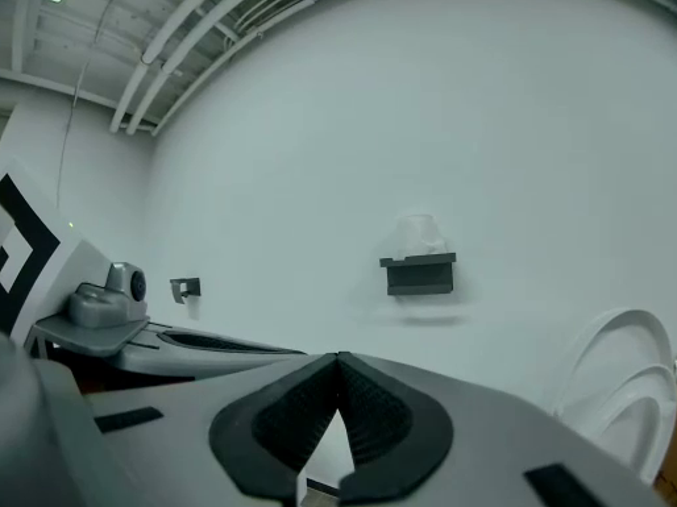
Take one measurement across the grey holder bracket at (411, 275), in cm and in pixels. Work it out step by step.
Physical size ≈ 16.8 cm
Endpoints: (387, 277), (452, 272)
Size in pixels = √((452 - 387)² + (277 - 272)²) = 65 px
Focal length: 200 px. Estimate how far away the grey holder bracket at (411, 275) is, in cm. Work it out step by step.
Distance from the camera = focal length · physical size / size in pixels = 200 · 16.8 / 65 = 51.7 cm
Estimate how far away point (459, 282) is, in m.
0.46
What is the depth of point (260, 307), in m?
0.74
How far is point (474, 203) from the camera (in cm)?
44.0
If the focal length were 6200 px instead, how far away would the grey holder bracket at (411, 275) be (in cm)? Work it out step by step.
Distance from the camera = focal length · physical size / size in pixels = 6200 · 16.8 / 65 = 1602.5 cm
